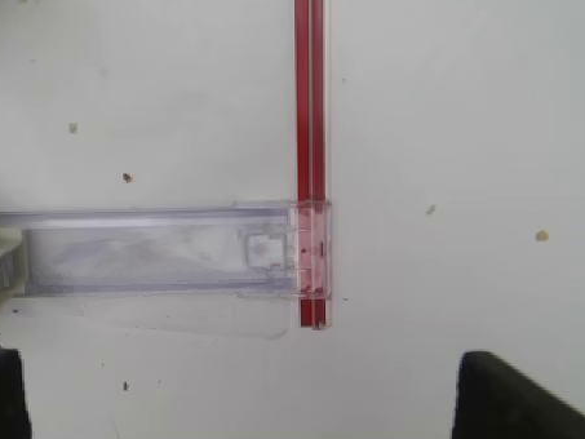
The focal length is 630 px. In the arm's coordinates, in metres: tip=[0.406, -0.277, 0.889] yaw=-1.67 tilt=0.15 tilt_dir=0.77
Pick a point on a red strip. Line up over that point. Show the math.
Red strip: at (306, 158)
Spot straight below the gripper: (277, 221)
Error right in the image ≈ 0.010 m
Error up in the image ≈ 0.024 m
Image right, in the arm's axes = (cos(yaw), sin(yaw)) = (cos(-1.67), sin(-1.67)) = (-0.099, -0.995)
Image up, in the arm's axes = (-sin(yaw), cos(yaw)) = (0.995, -0.099)
Move = error right × image right + error up × image up = 0.010 × (-0.099, -0.995) + 0.024 × (0.995, -0.099) = (0.023, -0.012) m
Goal = tip + move = (0.406, -0.277) + (0.023, -0.012) = (0.429, -0.289) m
Distance to move = √(0.023² + (-0.012)²) = 0.026 m
Lined up before moving (within 0.02 m)? 0.026 ≥ 0.02, so no
